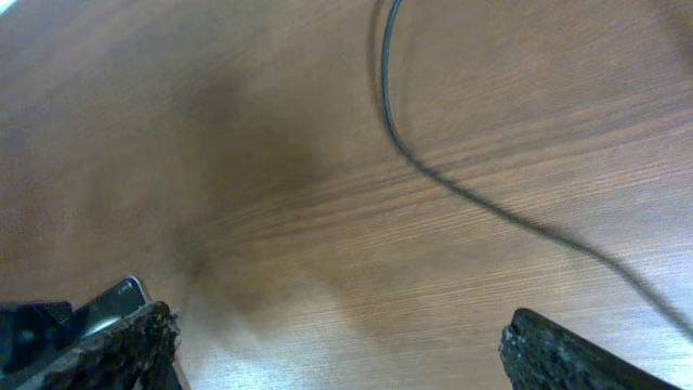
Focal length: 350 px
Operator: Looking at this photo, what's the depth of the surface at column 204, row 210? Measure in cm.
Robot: It's about 35.5 cm away.
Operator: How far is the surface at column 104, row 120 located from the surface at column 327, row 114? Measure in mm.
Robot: It comes to 294 mm.
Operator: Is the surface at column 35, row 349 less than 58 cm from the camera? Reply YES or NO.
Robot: YES
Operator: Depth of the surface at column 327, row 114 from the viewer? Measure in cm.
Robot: It's about 30.4 cm away.
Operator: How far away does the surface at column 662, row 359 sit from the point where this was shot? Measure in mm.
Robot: That's 215 mm.
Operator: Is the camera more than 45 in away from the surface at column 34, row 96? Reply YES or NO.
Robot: NO
